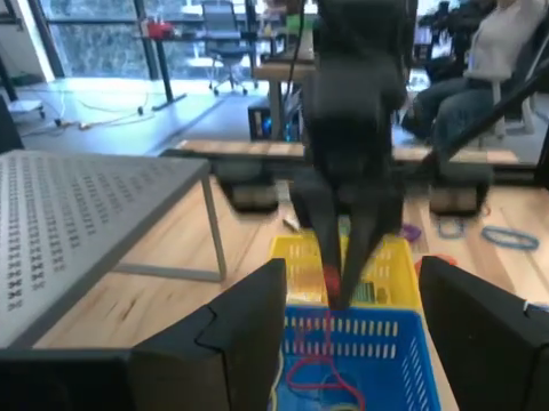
The distance separating the yellow basket seen at <388, 275> from the fingertips is 12.9 inches.
Distance from the claw tips to the blue basket seen at <379, 337> is estimated at 9.8 inches.
